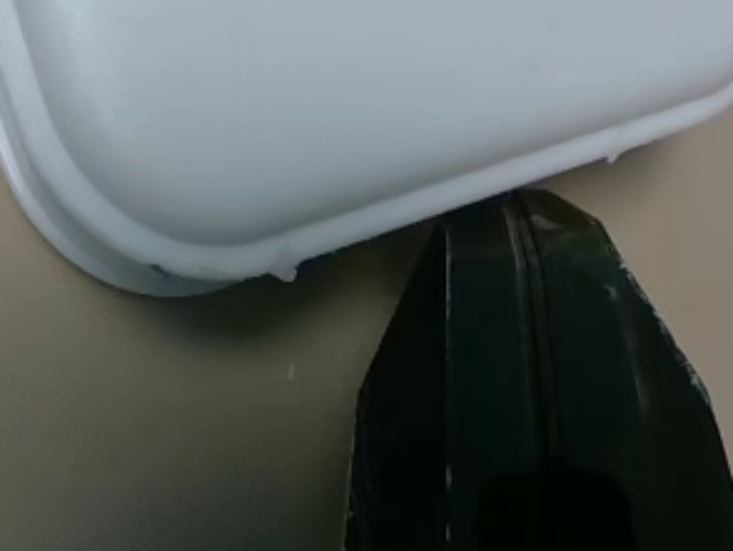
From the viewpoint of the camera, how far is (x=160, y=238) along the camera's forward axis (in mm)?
95

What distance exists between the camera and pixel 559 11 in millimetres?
102

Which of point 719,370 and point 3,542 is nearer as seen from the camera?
point 3,542

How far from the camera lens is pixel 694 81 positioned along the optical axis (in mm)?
109

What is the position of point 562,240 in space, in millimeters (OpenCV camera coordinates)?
(20, -4, 101)

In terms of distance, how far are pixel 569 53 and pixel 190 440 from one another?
58 millimetres

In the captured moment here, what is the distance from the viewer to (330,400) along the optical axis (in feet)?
0.38

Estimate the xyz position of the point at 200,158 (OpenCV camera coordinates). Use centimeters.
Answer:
(-1.5, -1.1, 9.1)

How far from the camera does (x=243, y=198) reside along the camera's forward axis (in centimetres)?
9.3

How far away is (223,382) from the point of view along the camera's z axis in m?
0.11

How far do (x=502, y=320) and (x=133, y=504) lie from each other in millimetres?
45

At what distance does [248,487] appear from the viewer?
11.2 cm

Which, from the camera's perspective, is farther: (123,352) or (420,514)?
(123,352)

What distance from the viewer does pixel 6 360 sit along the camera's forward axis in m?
0.10

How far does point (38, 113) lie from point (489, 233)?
4.6 centimetres

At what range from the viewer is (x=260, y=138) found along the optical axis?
3.60 inches

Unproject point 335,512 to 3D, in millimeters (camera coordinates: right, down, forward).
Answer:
(-3, 27, 116)

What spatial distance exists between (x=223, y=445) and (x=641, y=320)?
4.8 cm

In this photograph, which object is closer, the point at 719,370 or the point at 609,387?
the point at 609,387
